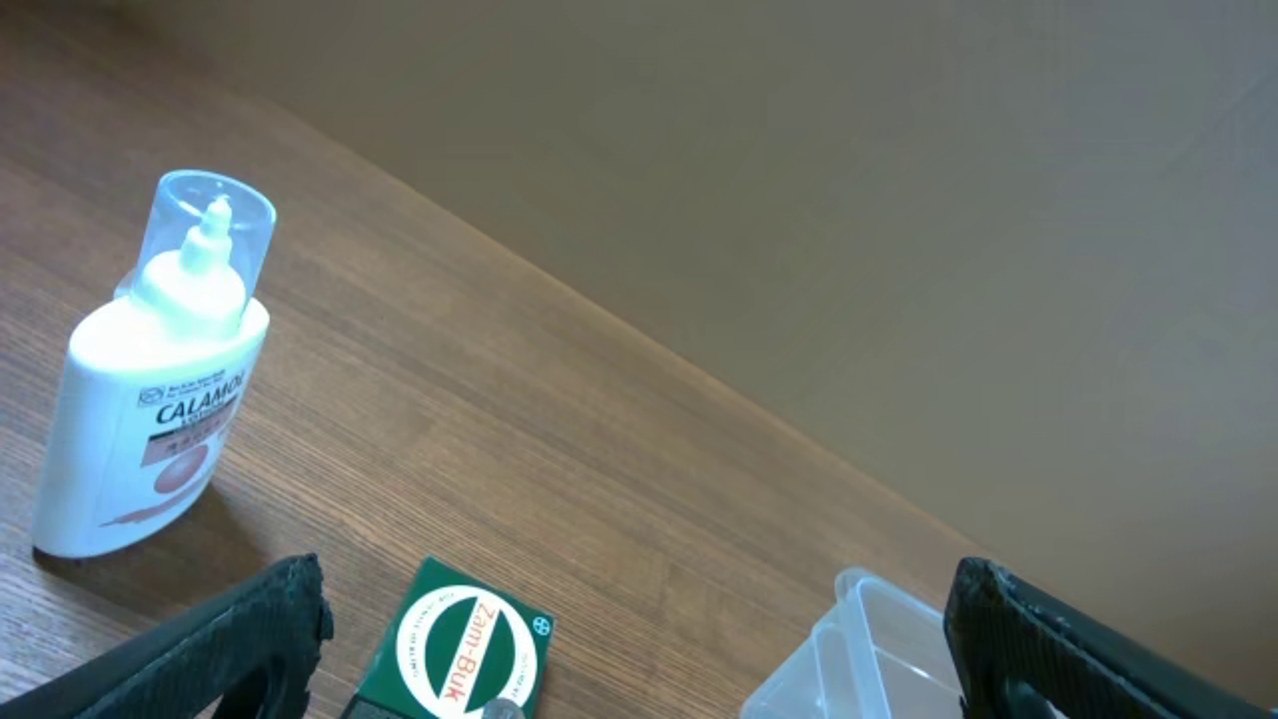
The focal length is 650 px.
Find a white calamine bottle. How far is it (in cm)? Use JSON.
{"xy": [162, 352], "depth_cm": 18.6}
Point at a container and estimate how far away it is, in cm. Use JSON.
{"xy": [867, 670], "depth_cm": 24.3}
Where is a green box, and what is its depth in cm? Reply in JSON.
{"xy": [464, 650], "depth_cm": 23.9}
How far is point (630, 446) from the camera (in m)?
0.462
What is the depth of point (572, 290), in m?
0.619
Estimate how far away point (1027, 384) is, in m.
0.602
